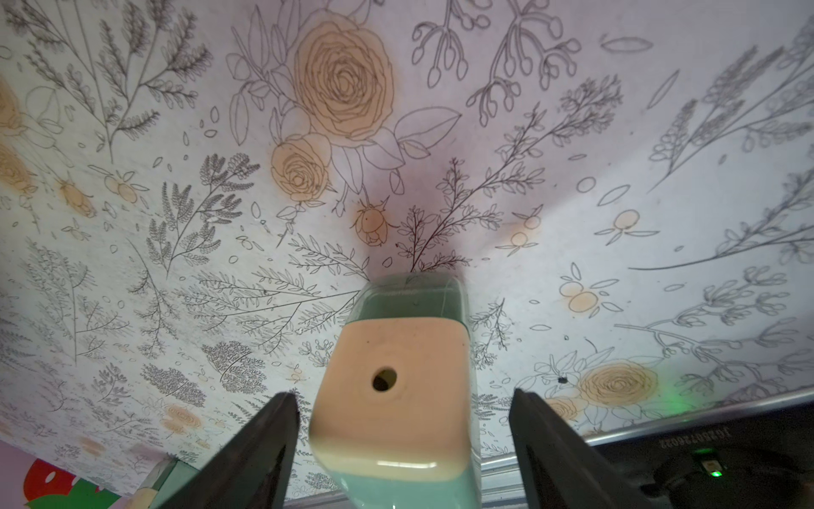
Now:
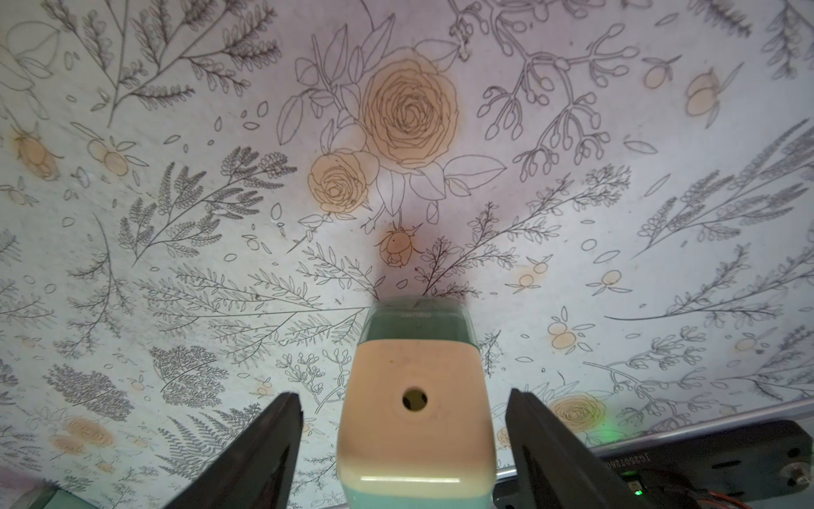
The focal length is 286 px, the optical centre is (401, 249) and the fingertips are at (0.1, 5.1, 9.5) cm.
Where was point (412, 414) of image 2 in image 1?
[379, 396]
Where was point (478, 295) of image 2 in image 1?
[468, 263]
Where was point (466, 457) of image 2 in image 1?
[436, 440]
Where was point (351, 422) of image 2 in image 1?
[324, 405]
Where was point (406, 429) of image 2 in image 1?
[370, 412]
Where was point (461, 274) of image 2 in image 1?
[445, 243]
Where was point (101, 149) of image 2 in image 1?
[113, 183]
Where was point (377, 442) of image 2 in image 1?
[346, 425]
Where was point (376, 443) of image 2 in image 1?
[345, 426]
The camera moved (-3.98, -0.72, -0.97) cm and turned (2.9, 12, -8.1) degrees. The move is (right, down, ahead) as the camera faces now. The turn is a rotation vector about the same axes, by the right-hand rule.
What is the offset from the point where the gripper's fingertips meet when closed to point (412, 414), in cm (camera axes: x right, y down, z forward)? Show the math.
In image 1: (379, 396)
Lens distortion: small
Without the rotation = (379, 396) rotated by (-2.9, -12, 8.1) degrees = (292, 413)
Shift in x = 292 - 412 = -120 px
Pixels from centre = 292 - 401 = -109 px
Depth = (focal length * move right - pixels from centre * move ahead) / shift = (286 * (-3.98) - (-109) * (-0.97)) / (-120) = (-1138.28 - 105.73) / (-120) = -1244.01 / (-120) = 10.4 cm
Right of the camera ~ 0.4 cm
Down from the camera ~ 5.6 cm
Offset = (right, down, depth) - fingertips = (0.4, 5.6, 10.4) - (0.1, 5.1, 9.5) = (0.3, 0.5, 0.9) cm
Between the fingers? maybe
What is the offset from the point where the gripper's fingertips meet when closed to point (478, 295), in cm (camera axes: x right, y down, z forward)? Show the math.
In image 1: (468, 263)
Lens distortion: small
Without the rotation = (468, 263) rotated by (-2.9, -12, 8.1) degrees = (404, 282)
Shift in x = 404 - 478 = -74 px
Pixels from centre = 404 - 401 = 3 px
Depth = (focal length * move right - pixels from centre * move ahead) / shift = (286 * (-3.98) - 3 * (-0.97)) / (-74) = (-1138.28 - (-2.91)) / (-74) = -1135.37 / (-74) = 15.3 cm
Right of the camera ~ 4.1 cm
Down from the camera ~ 2.3 cm
Offset = (right, down, depth) - fingertips = (4.1, 2.3, 15.3) - (0.1, 5.1, 9.5) = (4.0, -2.8, 5.8) cm
Between the fingers? no
